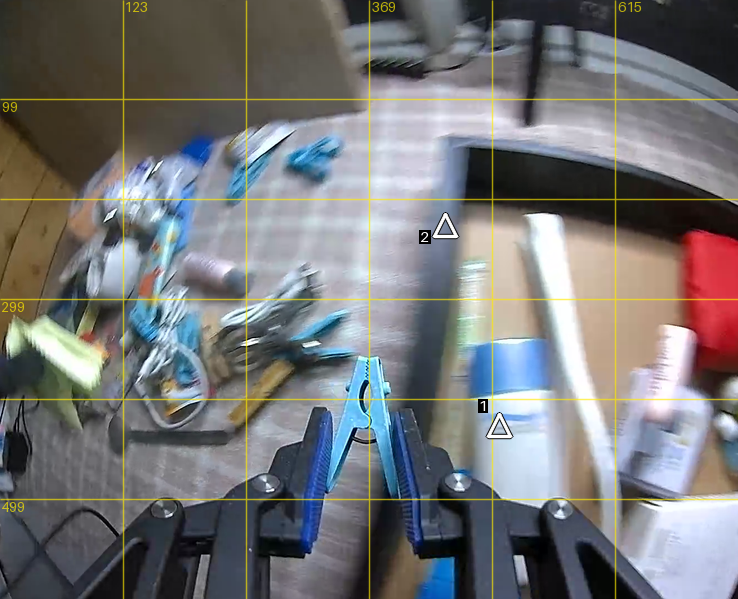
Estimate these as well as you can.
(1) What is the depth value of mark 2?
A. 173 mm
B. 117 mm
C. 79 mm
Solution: A
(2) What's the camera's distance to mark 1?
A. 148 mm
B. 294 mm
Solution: A
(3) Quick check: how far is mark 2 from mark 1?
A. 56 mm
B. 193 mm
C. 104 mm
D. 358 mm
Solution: C
